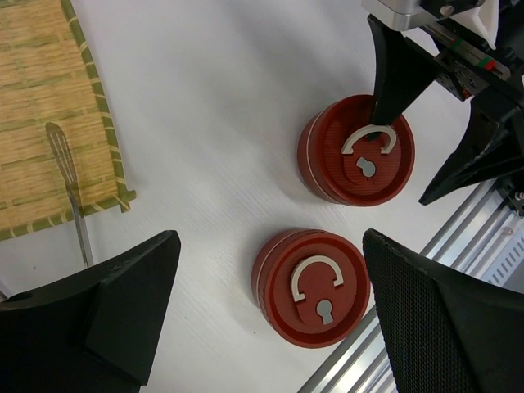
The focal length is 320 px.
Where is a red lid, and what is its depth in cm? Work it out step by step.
Position in the image: (309, 282)
Endpoints: (310, 229), (310, 347)
Apparent span = 347 − 229 = 118 px
Real span ≈ 11.6 cm
Depth = focal length × real span / apparent span = 320 × 11.6 / 118 = 31.5 cm
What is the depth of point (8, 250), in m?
0.294
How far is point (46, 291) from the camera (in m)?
0.080
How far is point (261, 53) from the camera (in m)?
0.360
